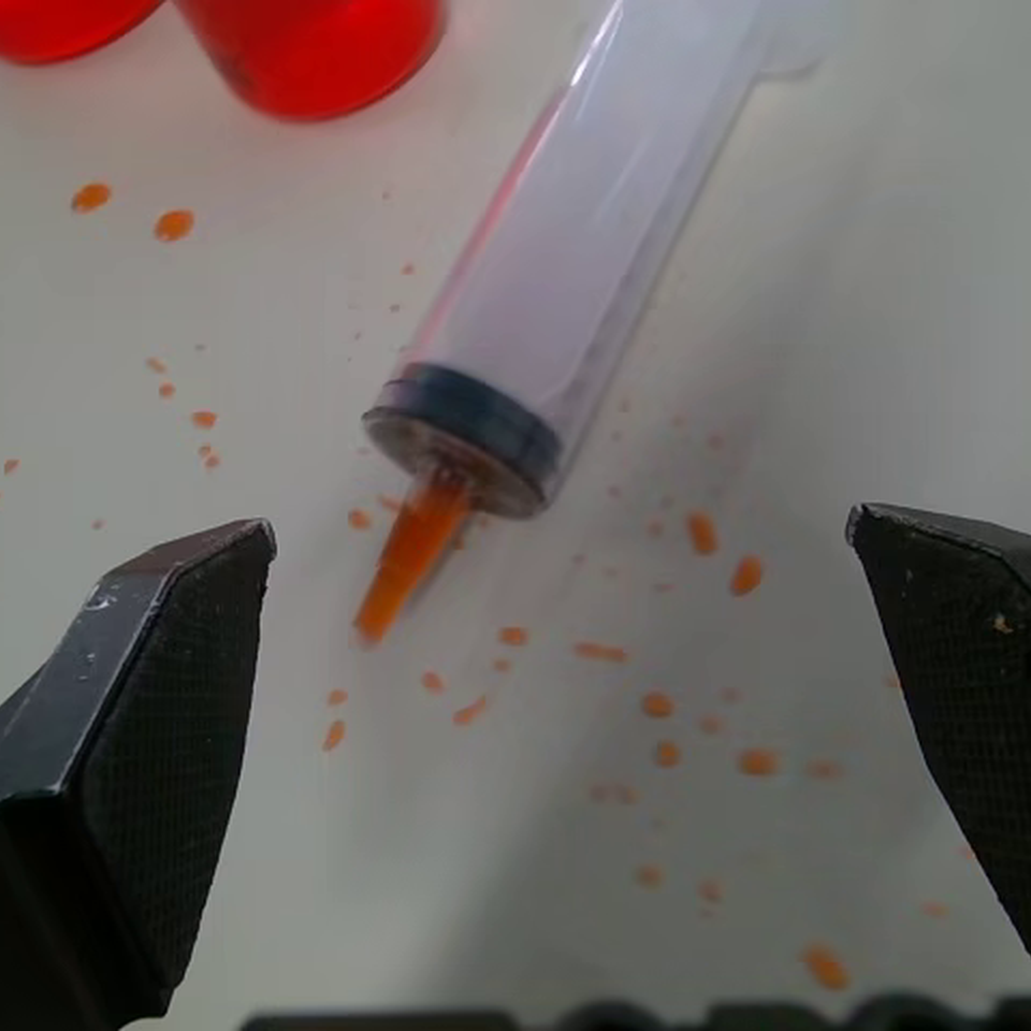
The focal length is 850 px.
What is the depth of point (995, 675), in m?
0.075
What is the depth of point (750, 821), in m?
0.137
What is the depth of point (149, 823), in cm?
6.7
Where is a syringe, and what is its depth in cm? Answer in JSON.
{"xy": [488, 407], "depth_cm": 15.4}
